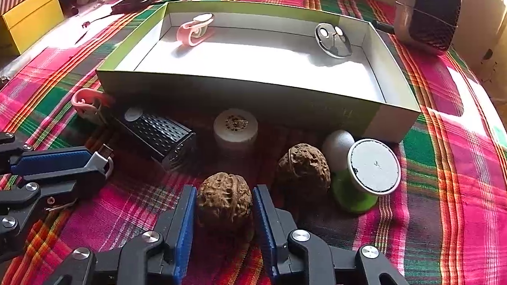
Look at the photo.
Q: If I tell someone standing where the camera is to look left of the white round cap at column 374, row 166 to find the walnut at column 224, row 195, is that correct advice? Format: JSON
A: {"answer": "yes"}
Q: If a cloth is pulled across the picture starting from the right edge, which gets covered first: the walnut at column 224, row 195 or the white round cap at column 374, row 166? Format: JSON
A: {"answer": "the white round cap"}
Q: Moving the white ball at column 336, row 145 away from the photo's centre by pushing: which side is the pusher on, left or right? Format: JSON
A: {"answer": "left"}
